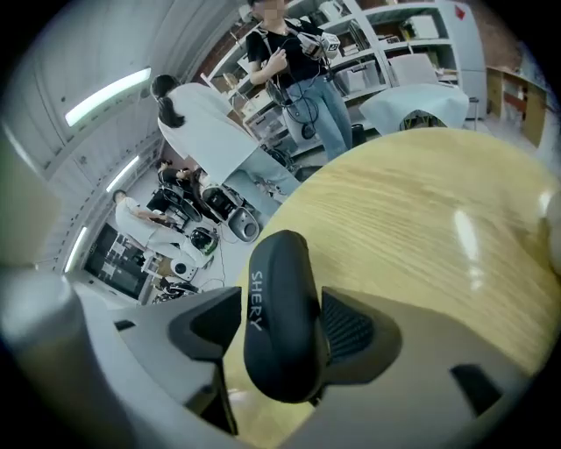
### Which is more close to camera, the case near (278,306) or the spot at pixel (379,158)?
case near (278,306)

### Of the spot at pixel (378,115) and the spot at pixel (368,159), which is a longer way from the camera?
spot at pixel (378,115)

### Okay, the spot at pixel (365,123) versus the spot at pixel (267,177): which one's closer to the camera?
spot at pixel (267,177)

